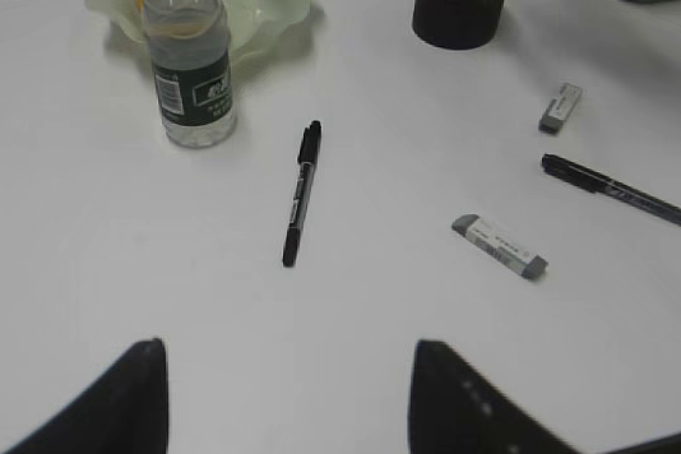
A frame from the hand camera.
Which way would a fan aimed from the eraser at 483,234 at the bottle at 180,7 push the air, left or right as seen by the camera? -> left
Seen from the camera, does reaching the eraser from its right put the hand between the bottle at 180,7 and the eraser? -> no
